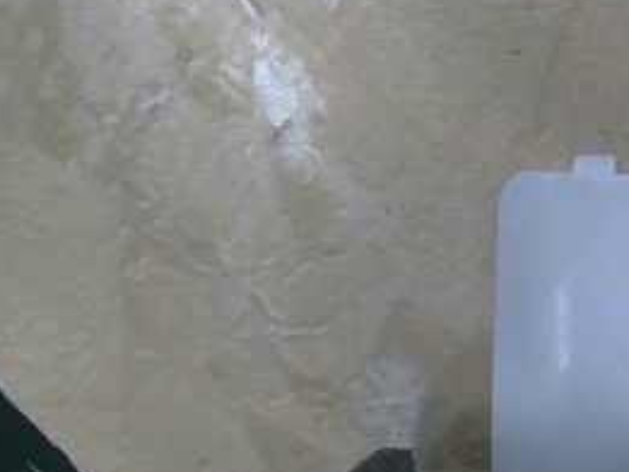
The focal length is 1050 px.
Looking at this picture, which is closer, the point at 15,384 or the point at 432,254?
the point at 432,254

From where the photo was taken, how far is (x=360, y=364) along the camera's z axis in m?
0.161

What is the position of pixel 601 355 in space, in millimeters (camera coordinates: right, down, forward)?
(40, 17, 142)

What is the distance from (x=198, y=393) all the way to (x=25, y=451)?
37 mm

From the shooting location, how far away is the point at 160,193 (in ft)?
0.555

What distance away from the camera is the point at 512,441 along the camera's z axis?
0.492 feet

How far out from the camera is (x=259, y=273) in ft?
0.541

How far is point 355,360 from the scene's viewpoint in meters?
0.161

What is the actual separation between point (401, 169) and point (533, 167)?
0.064 feet

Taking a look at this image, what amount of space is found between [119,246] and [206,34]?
36 mm

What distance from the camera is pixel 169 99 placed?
0.166 meters

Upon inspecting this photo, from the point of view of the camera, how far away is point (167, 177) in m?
0.168

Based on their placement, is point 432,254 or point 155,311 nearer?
point 432,254

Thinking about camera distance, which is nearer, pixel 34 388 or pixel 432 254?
pixel 432 254

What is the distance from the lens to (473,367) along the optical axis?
0.153 meters

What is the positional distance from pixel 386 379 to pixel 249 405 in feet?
0.078

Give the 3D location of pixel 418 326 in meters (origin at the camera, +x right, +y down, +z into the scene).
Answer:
(0.016, 0.013, 0.156)

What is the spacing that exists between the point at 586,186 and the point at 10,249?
0.094 metres

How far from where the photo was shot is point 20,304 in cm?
18.4

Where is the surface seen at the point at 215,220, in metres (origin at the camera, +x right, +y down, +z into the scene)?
(-0.014, -0.002, 0.166)

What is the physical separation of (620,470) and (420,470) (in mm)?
32
